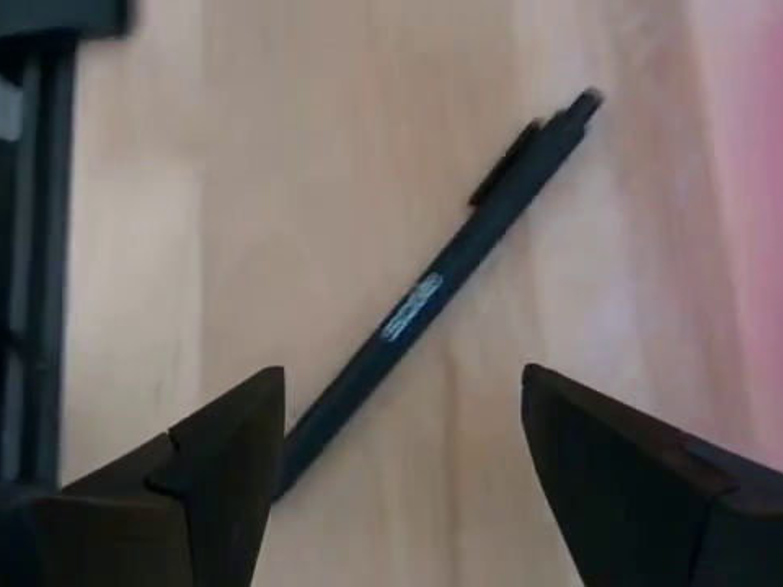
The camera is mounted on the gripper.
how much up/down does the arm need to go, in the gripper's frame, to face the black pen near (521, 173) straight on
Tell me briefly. Around 3.8 cm up, I think.
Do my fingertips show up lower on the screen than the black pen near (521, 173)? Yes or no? Yes.
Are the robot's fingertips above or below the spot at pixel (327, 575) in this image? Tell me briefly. The robot's fingertips appear above the spot at pixel (327, 575) in the image.
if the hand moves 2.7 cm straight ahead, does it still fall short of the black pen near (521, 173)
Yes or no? yes
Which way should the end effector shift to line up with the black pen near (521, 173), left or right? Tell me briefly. Right, I think.
